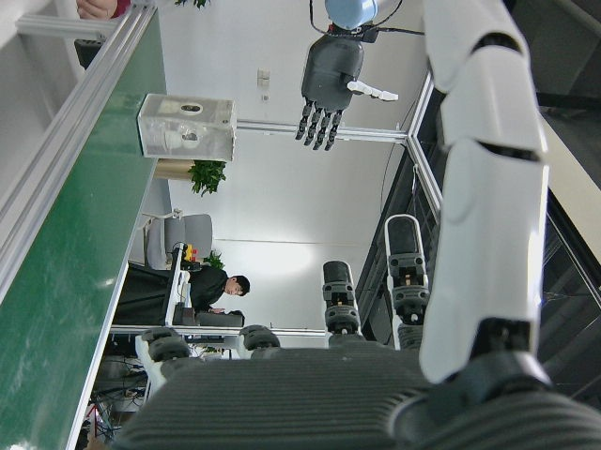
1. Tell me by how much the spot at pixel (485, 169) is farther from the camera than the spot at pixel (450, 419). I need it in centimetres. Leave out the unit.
3.7
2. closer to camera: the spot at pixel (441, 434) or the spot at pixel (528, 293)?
spot at pixel (441, 434)
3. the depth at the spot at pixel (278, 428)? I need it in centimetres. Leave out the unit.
19.2
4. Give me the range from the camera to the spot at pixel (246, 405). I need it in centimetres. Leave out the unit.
19.3
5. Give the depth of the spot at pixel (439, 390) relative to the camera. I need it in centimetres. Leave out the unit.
18.4
